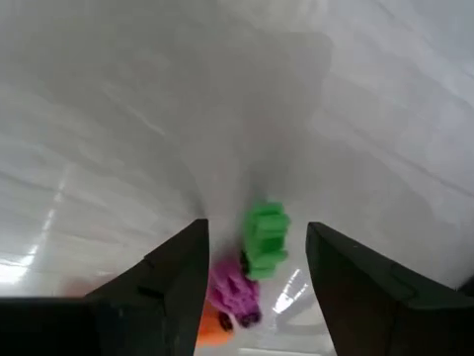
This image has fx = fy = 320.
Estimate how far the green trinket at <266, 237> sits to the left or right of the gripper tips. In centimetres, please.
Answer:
0.2 cm to the right
